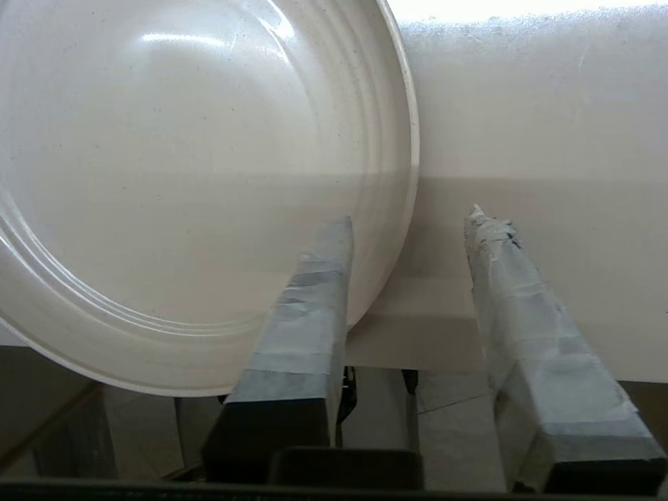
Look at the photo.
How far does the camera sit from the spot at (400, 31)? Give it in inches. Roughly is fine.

6

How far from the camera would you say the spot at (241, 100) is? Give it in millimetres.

183

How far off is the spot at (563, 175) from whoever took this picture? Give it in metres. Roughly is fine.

0.17

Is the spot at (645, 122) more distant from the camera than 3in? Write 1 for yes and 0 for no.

1

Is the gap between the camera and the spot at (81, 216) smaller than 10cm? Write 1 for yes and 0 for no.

0

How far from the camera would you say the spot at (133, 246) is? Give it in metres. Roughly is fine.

0.21

